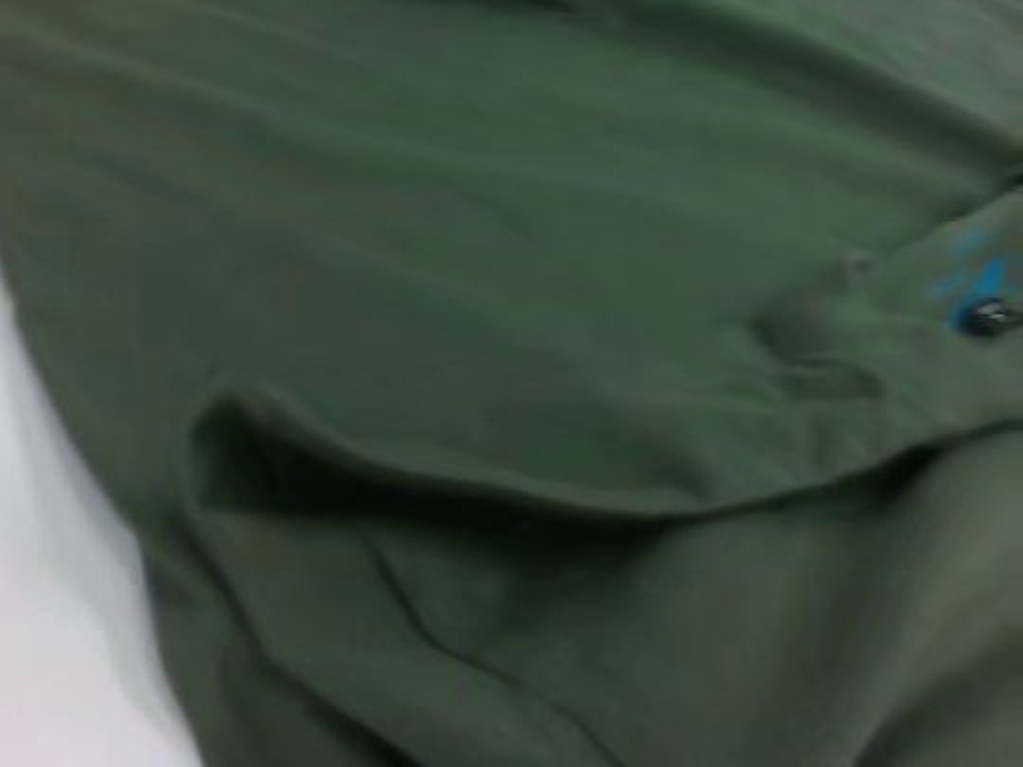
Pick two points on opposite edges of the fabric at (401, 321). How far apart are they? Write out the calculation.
True size ≈ 28.4 cm
Opposite edges: (19, 321), (963, 321)
Apparent size = 963 - 19 = 944 px
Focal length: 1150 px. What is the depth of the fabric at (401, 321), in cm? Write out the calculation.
Depth = focal length × true size / apparent size = 1150 × 28.4 / 944 = 34.6 cm
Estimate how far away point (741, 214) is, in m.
0.39
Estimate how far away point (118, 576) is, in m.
0.26
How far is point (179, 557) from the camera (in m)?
0.26
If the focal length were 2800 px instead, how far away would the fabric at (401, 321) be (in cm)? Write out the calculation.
Depth = focal length × true size / apparent size = 2800 × 28.4 / 944 = 84.2 cm
